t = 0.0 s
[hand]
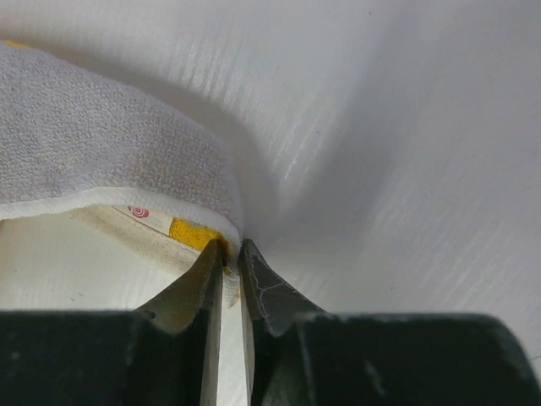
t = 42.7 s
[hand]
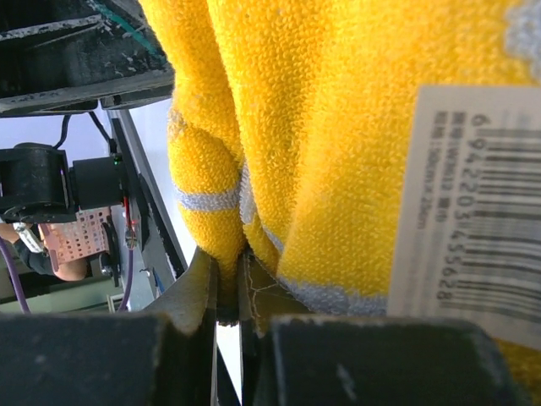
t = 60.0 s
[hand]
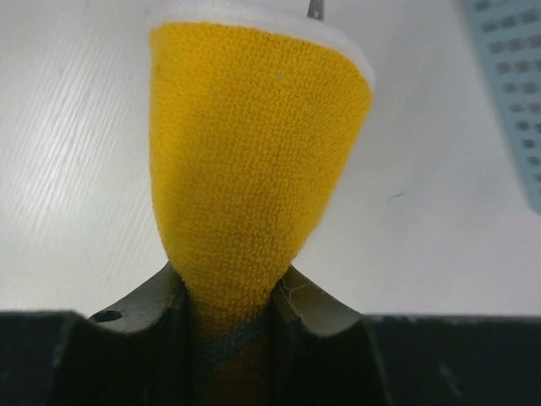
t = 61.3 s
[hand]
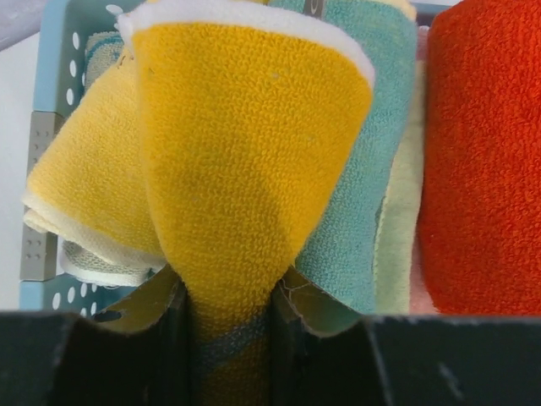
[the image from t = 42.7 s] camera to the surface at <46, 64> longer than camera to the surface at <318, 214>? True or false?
true
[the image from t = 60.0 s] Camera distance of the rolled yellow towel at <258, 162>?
3.6 in from the camera.
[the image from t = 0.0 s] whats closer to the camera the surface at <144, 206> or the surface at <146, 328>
The surface at <146, 328> sits closer.
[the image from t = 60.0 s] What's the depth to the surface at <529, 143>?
Roughly 11.1 in from the viewpoint.
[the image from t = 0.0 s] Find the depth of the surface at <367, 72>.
Around 5.0 in.
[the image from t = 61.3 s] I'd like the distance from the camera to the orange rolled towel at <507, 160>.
5.6 in from the camera.
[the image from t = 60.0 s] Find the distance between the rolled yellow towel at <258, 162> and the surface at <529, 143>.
About 10.6 in, straight-line.
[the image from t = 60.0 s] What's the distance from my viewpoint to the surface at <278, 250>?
Maybe 3.9 in.
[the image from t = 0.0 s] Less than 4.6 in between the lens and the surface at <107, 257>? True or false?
false
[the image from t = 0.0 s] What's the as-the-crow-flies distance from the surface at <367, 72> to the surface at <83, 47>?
Just about 4.2 in.
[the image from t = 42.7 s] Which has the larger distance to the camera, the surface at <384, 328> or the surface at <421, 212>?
The surface at <421, 212>, I'd say.
